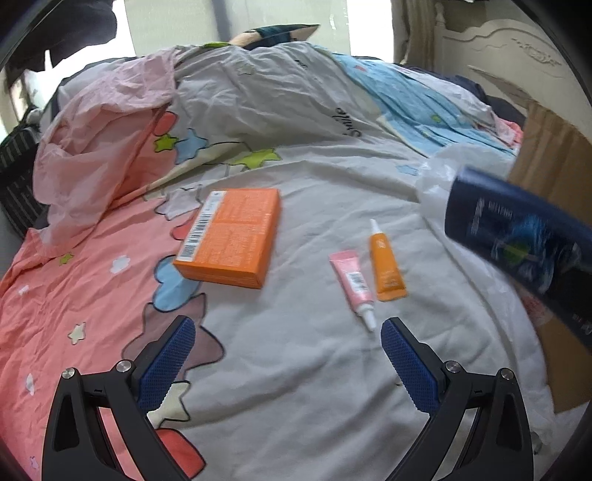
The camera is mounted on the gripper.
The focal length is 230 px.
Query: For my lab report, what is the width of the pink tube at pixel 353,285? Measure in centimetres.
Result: 1.9
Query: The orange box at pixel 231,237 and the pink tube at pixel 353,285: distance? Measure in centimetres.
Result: 10.6
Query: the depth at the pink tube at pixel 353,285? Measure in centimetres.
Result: 16.9
